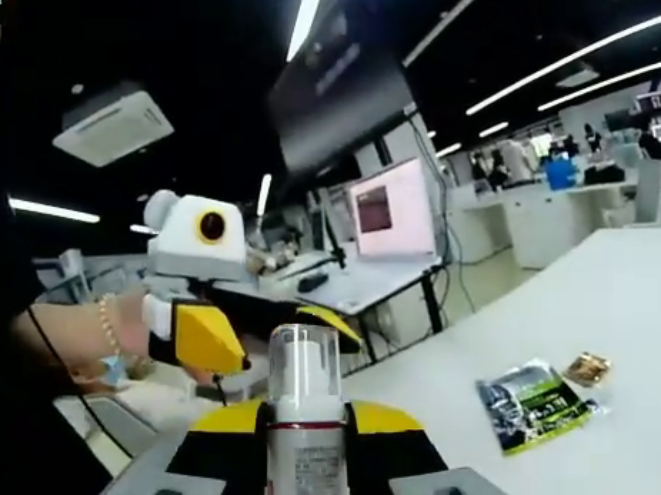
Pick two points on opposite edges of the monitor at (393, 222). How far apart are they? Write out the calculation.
Actual size ~ 22.7 cm
Endpoints: (384, 169), (399, 255)
Size in the image = sqrt((399 - 384)**2 + (255 - 169)**2) = 87 px
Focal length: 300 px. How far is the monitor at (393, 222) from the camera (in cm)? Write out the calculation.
Depth = focal length * actual size / size in the image = 300 * 22.7 / 87 = 78.3 cm
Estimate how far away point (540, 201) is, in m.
1.97
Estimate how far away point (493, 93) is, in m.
3.84
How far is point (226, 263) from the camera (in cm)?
23.4
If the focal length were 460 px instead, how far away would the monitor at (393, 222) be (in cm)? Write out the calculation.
Depth = focal length * actual size / size in the image = 460 * 22.7 / 87 = 120.0 cm
